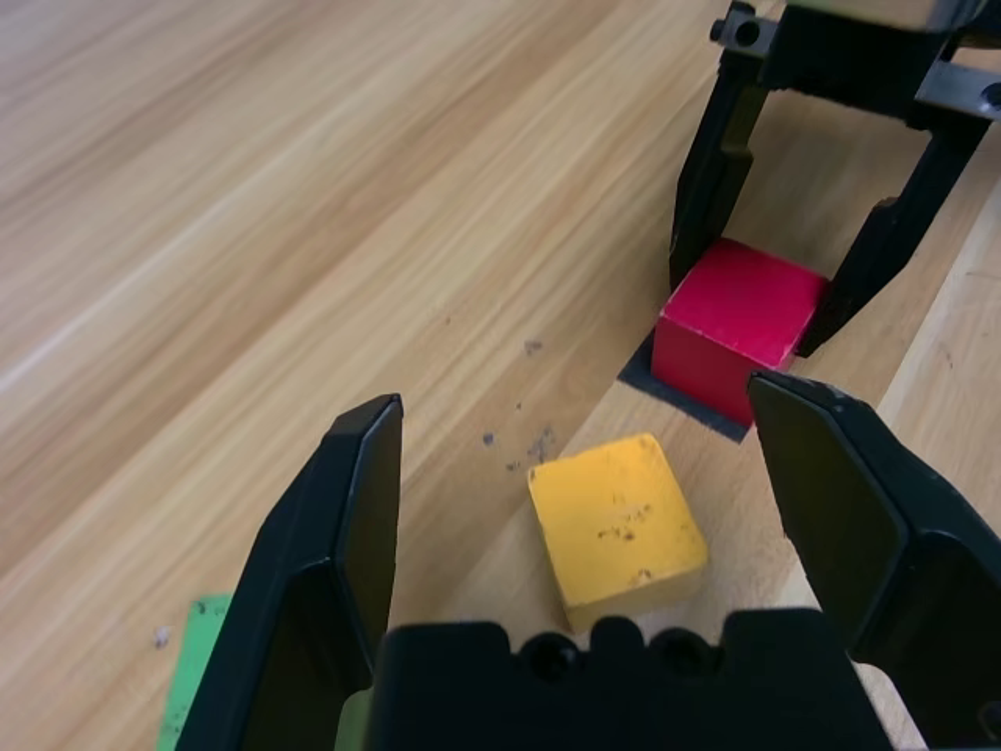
3 inches of clearance, enough for the yellow block seen at (615,529)?
Options: No | Yes
Yes
From this vantage point, how far off is the yellow block seen at (615,529)?
Options: 6 inches | 11 inches
6 inches
